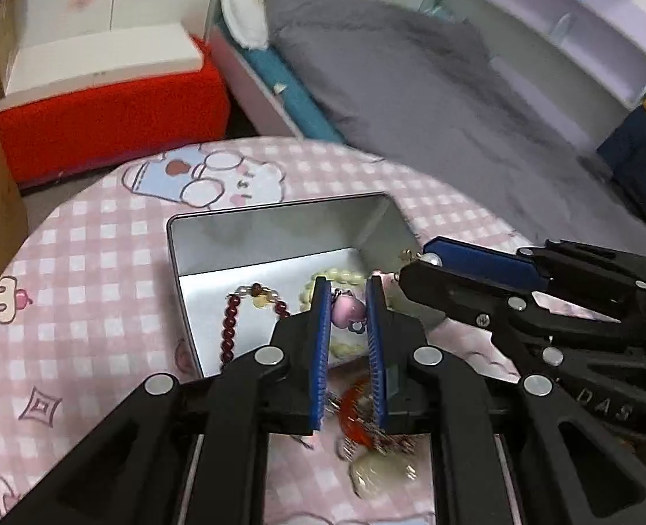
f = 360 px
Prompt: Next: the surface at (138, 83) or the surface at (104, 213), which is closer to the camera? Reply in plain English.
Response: Looks like the surface at (104, 213).

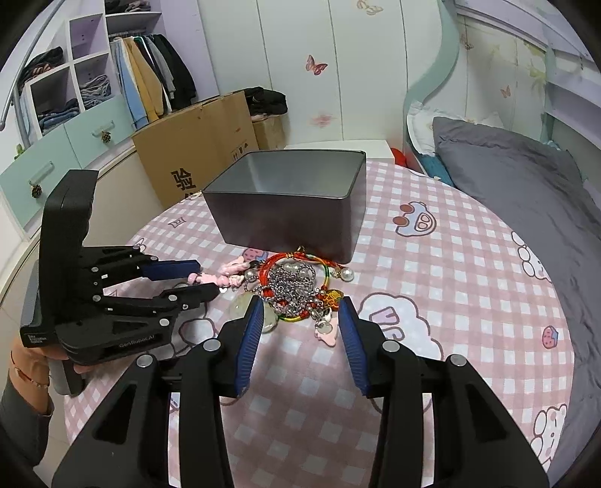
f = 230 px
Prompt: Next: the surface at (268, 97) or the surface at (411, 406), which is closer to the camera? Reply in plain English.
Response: Looks like the surface at (411, 406).

